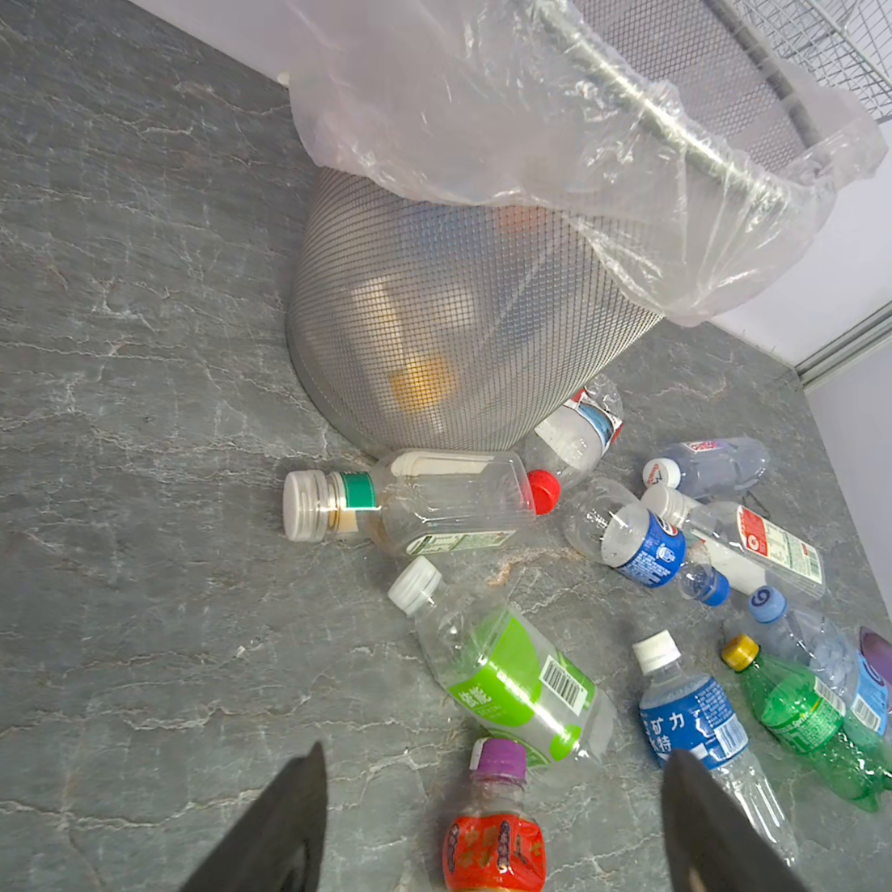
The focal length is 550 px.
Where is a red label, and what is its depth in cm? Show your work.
Location: (496, 851)
Edge pixels: (443, 850), (545, 858)
Span in pixels = √((545 − 443)² + (858 − 850)²) = 102 px
Real span ≈ 5.5 cm
Depth = focal length × real span / span in pixels = 550 × 5.5 / 102 = 29.7 cm
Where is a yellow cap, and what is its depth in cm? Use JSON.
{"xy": [738, 655], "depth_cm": 49.2}
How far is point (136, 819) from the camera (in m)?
0.26
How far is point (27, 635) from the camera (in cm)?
26.4
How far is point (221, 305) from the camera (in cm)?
39.8
